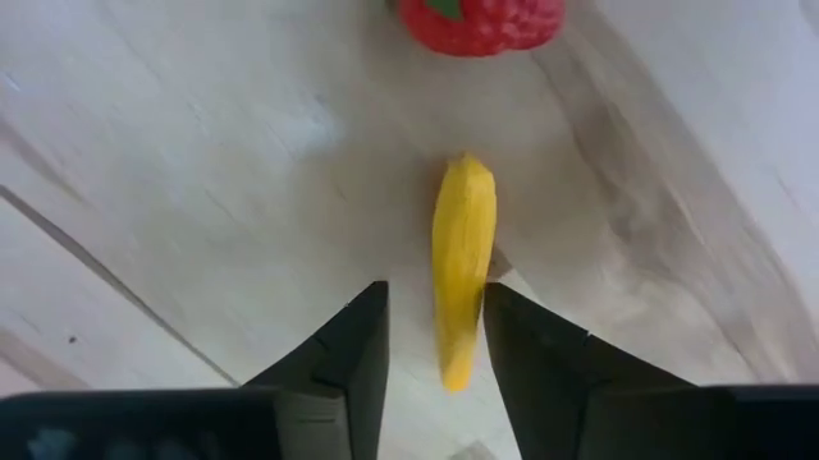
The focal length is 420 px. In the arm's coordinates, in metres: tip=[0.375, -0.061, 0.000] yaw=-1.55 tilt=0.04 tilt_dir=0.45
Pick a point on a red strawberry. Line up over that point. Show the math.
Red strawberry: at (480, 19)
Where the gripper would land: (446, 301)
Error right in the image ≈ 0.002 m
Error up in the image ≈ 0.065 m
Image right, in the arm's axes = (cos(yaw), sin(yaw)) = (cos(-1.55), sin(-1.55)) = (0.021, -1.000)
Image up, in the arm's axes = (-sin(yaw), cos(yaw)) = (1.000, 0.021)
Move = error right × image right + error up × image up = 0.002 × (0.021, -1.000) + 0.065 × (1.000, 0.021) = (0.065, -0.001) m
New position = tip + move = (0.375, -0.061) + (0.065, -0.001) = (0.440, -0.062) m
Distance to move = √(0.065² + (-0.001)²) = 0.065 m
Lined up before the move (within 0.02 m)? 0.065 ≥ 0.02, so no
